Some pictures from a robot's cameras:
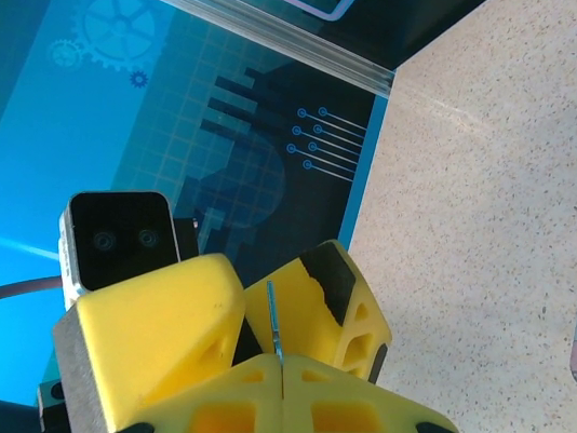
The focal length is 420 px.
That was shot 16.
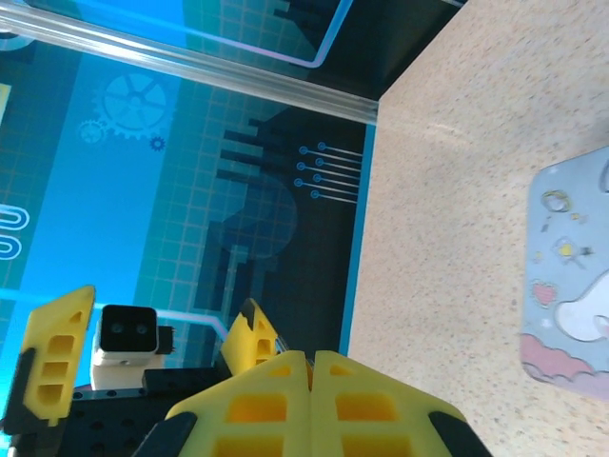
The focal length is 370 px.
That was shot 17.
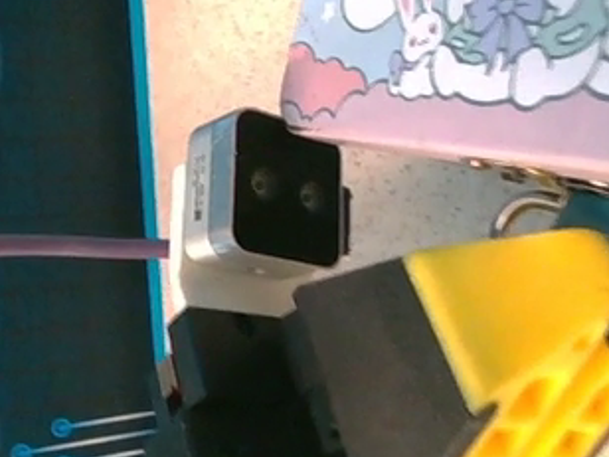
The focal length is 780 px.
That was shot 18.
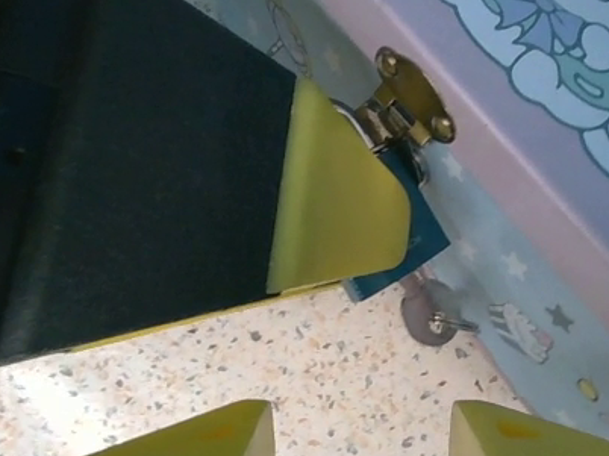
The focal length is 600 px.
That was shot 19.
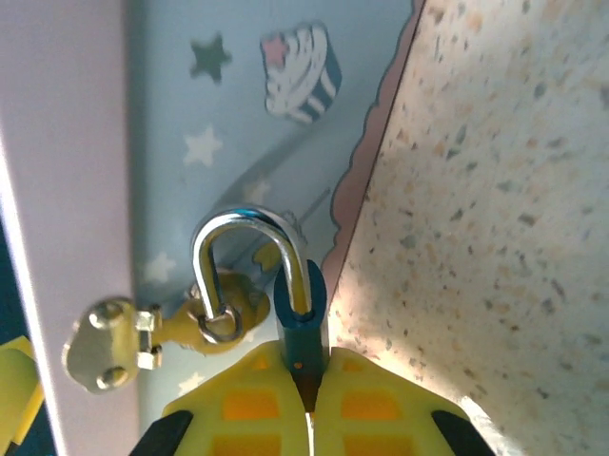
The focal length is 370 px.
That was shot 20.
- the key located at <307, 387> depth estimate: 3 inches
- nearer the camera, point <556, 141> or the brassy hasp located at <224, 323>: Point <556, 141>
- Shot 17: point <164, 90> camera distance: 30 inches
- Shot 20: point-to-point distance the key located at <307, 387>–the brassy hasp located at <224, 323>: 1 inch
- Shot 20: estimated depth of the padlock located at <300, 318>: 3 inches
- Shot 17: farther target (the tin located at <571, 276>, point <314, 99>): Point <314, 99>
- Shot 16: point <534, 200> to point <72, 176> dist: 26 inches
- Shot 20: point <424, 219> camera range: 3 inches
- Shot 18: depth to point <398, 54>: 7 inches
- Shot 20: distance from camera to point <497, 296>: 3 inches
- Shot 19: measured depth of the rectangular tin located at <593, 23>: 4 inches
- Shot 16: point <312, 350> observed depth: 5 inches
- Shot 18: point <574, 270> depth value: 6 inches
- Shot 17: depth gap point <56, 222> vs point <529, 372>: 18 inches
